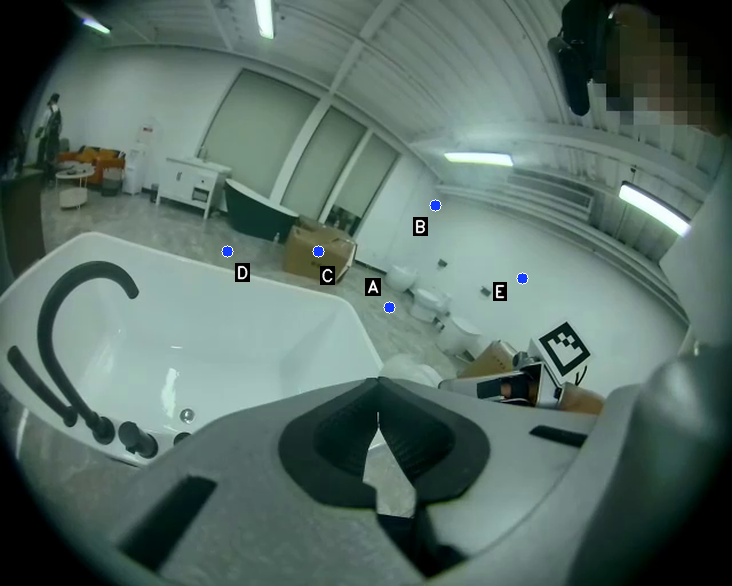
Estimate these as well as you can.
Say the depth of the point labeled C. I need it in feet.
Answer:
6.7
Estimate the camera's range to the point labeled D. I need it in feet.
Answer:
5.5
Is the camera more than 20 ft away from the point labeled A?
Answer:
No.
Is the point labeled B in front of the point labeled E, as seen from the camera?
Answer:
No.
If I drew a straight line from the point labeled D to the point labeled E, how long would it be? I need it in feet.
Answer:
13.6
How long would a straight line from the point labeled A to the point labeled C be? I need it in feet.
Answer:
4.6
